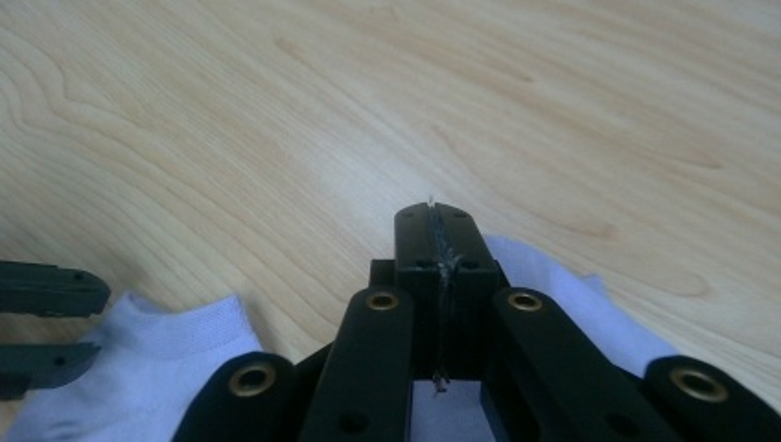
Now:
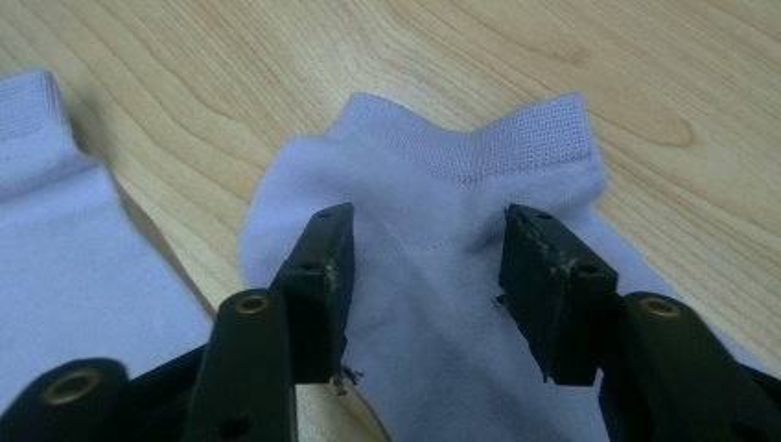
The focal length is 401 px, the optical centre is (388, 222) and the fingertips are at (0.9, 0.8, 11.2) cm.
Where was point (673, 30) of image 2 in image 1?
[672, 203]
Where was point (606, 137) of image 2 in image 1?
[641, 294]
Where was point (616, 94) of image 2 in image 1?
[641, 259]
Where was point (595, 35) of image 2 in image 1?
[616, 214]
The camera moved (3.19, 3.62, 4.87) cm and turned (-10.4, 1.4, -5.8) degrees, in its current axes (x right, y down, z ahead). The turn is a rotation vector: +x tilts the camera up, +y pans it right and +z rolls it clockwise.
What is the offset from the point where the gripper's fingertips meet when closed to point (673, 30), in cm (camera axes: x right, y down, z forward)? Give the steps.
In image 1: (672, 203)
Lens distortion: small
With the camera's turn undone = (672, 203) rotated by (10.4, -1.4, 5.8) degrees = (667, 158)
Disparity in y = 158 - 30 = 128 px
Pixels from centre = 158 - 222 = -64 px
Depth = (focal length * move down - pixels from centre * move ahead) / disparity = (401 * 3.62 - (-64) * 4.87) / 128 = (1451.62 - (-311.68)) / 128 = 1763.3 / 128 = 13.8 cm
Right of the camera = (x - centre x) * depth / focal length = (673 - 388) * 13.8 / 401 = 9.8 cm
Down from the camera = (y - centre y) * depth / focal length = (30 - 222) * 13.8 / 401 = -6.6 cm
From the fingertips = (right, down, depth) - fingertips = (9.8, -6.6, 13.8) - (0.9, 0.8, 11.2) = (8.9, -7.4, 2.6) cm
Between the fingers? no
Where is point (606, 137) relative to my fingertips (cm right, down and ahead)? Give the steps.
In image 1: (641, 294)
Lens distortion: small
With the camera's turn undone = (641, 294) rotated by (10.4, -1.4, 5.8) degrees = (618, 244)
Disparity in y = 244 - 137 = 107 px
Pixels from centre = 244 - 222 = 22 px
Depth = (focal length * move down - pixels from centre * move ahead) / disparity = (401 * 3.62 - 22 * 4.87) / 107 = (1451.62 - 107.14) / 107 = 1344.48 / 107 = 12.6 cm
Right of the camera = (x - centre x) * depth / focal length = (606 - 388) * 12.6 / 401 = 6.8 cm
Down from the camera = (y - centre y) * depth / focal length = (137 - 222) * 12.6 / 401 = -2.7 cm
From the fingertips = (right, down, depth) - fingertips = (6.8, -2.7, 12.6) - (0.9, 0.8, 11.2) = (5.9, -3.5, 1.4) cm
Between the fingers? no
